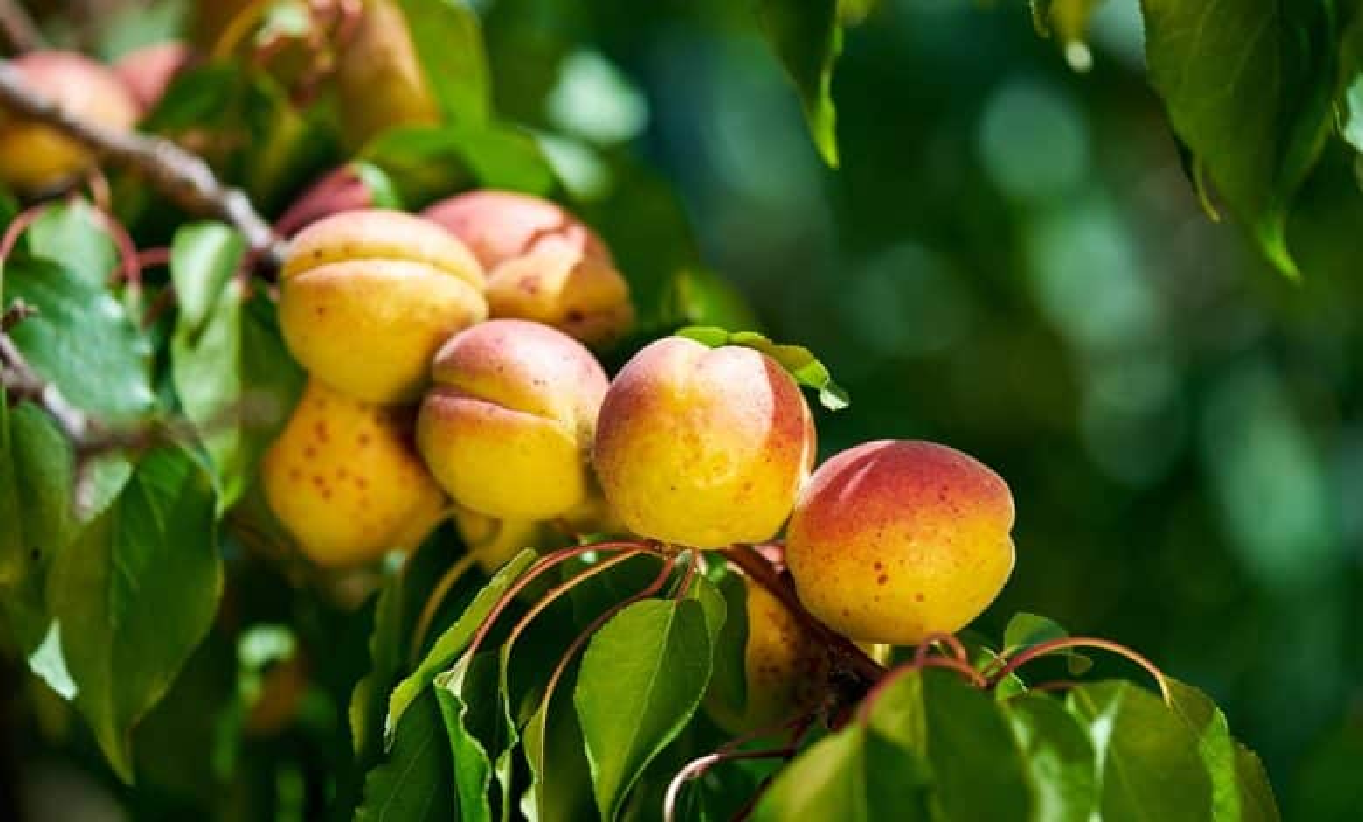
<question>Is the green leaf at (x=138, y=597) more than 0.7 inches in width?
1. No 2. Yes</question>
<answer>2. Yes</answer>
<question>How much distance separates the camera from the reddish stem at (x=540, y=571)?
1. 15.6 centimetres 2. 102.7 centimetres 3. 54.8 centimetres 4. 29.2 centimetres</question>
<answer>3. 54.8 centimetres</answer>
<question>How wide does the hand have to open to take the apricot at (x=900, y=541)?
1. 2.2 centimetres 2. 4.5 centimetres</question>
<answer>2. 4.5 centimetres</answer>
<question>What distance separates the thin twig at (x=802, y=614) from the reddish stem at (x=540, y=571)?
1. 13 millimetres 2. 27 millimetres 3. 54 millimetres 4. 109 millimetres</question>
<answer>3. 54 millimetres</answer>
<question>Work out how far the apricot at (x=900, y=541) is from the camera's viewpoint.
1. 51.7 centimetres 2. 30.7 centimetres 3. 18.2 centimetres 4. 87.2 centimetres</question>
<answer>1. 51.7 centimetres</answer>
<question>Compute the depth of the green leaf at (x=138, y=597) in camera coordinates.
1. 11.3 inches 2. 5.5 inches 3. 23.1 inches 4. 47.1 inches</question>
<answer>3. 23.1 inches</answer>
